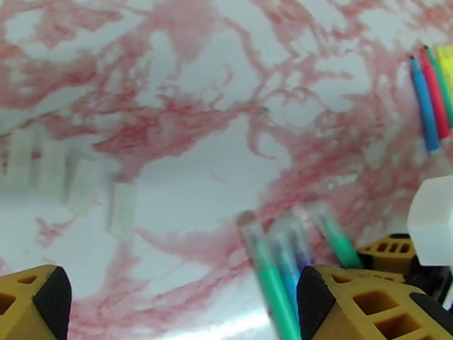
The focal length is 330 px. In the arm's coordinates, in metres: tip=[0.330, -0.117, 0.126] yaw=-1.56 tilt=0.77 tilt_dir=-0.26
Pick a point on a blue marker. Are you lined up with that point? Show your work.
Blue marker: pixel (431, 138)
Where the gripper would land if lowered vertically: (140, 244)
Gap right in the image ≈ 0.329 m
Gap up in the image ≈ 0.082 m
Image right, in the arm's axes = (cos(yaw), sin(yaw)) = (cos(-1.56), sin(-1.56)) = (0.011, -1.000)
Image up, in the arm's axes = (-sin(yaw), cos(yaw)) = (1.000, 0.011)
Move = gap right * image right + gap up * image up = 0.329 * (0.011, -1.000) + 0.082 * (1.000, 0.011) = (0.086, -0.328) m
Target = tip + move = (0.330, -0.117) + (0.086, -0.328) = (0.416, -0.445) m
Length of the move = sqrt(0.086^2 + (-0.328)^2) = 0.339 m
Lined up (within 0.02 m)? 0.339 >= 0.02, so no
